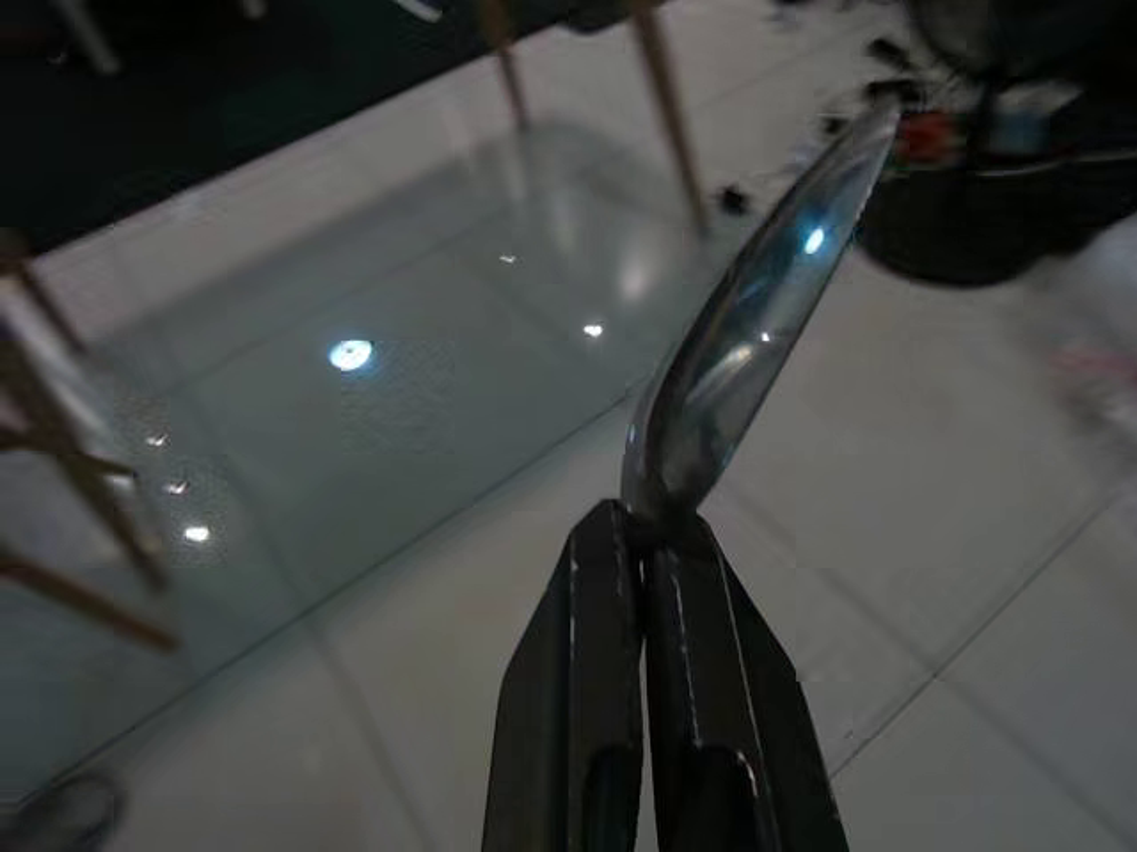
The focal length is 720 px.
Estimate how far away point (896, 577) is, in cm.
85.8
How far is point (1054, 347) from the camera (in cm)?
101.5
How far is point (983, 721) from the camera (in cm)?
77.0
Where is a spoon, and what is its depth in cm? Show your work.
Location: (757, 338)
Endpoints: (718, 282), (801, 329)
Span in the image = √((801 − 718)² + (329 − 282)²) = 95 px
Actual span ≈ 1.5 cm
Depth = focal length × actual span / span in the image = 720 × 1.5 / 95 = 11.4 cm
